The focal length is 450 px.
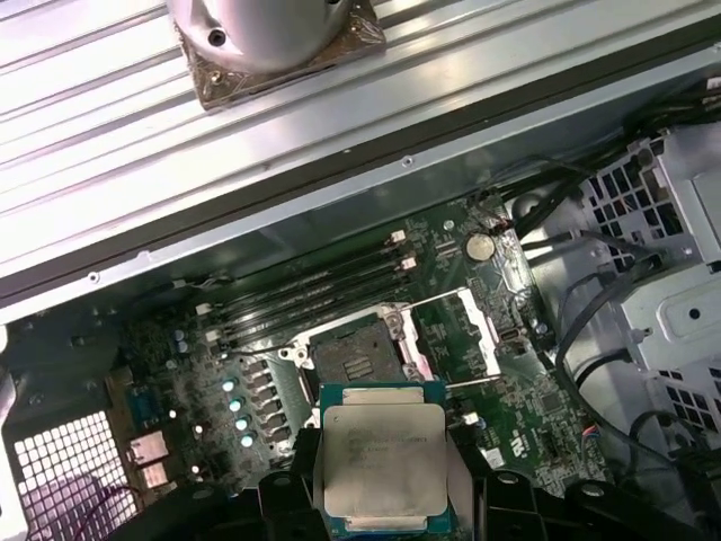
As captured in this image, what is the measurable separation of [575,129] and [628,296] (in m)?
0.10

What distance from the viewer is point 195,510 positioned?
9.8cm

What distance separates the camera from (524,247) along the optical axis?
0.34m

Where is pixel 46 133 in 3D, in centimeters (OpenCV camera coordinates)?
(-25.8, -11.8, 36.7)

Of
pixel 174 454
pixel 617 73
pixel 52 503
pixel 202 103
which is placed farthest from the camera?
pixel 202 103

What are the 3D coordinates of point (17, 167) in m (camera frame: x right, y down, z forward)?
(-0.281, -0.089, 0.365)

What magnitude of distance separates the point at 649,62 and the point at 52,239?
41.3 centimetres

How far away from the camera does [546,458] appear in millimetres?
316

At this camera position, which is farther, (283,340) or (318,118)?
(318,118)

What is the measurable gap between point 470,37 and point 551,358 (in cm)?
26.4

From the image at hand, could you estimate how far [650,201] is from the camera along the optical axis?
10.62 inches

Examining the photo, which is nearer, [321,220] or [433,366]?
[321,220]

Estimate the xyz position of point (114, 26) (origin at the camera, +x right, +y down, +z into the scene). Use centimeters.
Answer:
(-20.5, -21.0, 37.2)

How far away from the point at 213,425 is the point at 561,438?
0.822 feet

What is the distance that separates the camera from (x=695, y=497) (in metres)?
0.26

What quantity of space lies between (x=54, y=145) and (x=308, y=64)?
0.724ft

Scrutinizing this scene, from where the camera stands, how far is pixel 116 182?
36.4cm

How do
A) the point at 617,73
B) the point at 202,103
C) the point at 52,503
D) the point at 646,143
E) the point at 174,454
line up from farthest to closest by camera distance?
the point at 202,103, the point at 174,454, the point at 646,143, the point at 52,503, the point at 617,73

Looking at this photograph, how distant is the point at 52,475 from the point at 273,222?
18.4cm

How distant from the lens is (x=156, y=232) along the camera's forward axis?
0.18 meters

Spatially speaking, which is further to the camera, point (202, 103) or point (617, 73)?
point (202, 103)

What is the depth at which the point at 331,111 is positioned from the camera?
36.4cm

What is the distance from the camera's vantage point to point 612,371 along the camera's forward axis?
13.08 inches
